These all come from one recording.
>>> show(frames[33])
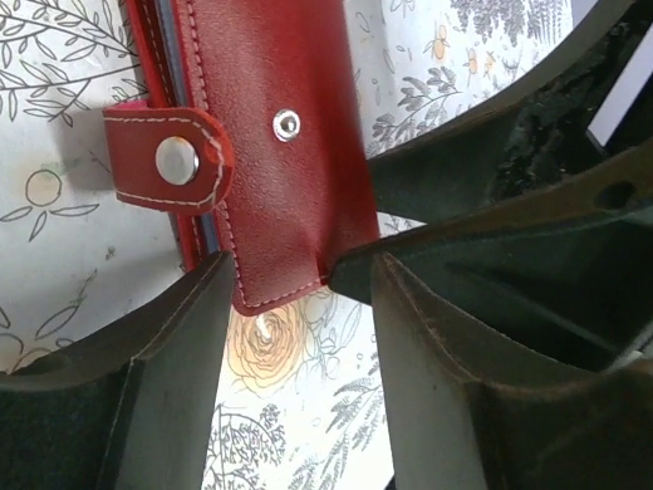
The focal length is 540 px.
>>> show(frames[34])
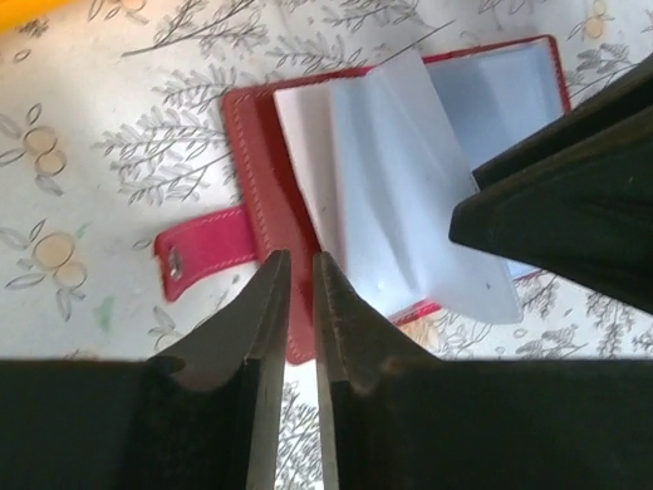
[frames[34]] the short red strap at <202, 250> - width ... 21 millimeters.
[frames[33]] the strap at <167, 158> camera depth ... 114 millimeters.
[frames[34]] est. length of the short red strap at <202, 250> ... 36 millimeters.
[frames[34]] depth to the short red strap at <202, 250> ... 194 millimeters.
